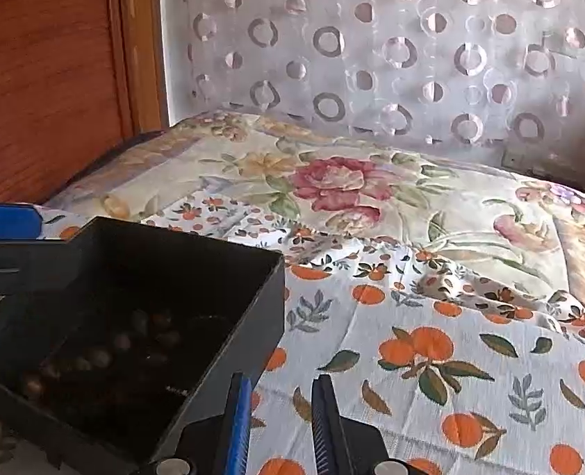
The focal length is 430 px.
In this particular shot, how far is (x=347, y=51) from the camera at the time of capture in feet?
6.013

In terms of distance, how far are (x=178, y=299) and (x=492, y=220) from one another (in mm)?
855

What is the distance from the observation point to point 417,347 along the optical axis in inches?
9.22

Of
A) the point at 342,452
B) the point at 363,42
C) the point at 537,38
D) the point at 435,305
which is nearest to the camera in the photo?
the point at 342,452

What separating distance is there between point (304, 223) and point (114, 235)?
2.203 ft

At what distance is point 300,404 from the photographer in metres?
0.202

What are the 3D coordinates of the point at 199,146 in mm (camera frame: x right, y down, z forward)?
(-261, -262, 1175)

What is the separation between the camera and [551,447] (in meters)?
0.170

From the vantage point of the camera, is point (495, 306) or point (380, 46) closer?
point (495, 306)

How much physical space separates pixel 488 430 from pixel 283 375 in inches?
4.45

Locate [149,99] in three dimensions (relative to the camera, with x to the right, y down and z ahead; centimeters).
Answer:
(-73.6, -73.5, 207.6)

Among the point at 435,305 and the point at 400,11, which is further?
the point at 400,11

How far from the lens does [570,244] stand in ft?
2.768

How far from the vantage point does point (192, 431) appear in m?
0.090

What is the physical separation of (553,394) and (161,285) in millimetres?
239

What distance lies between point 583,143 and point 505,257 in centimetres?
128.6

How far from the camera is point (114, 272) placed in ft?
0.831

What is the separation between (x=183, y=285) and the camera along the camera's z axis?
23.9cm

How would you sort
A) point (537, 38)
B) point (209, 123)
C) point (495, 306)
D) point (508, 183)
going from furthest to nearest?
point (537, 38)
point (209, 123)
point (508, 183)
point (495, 306)

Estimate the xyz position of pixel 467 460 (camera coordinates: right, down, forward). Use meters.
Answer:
(0.084, 0.103, 0.170)

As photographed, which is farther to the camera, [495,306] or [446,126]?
[446,126]

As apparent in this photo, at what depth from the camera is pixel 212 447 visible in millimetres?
84

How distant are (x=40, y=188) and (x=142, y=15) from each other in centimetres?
133.8
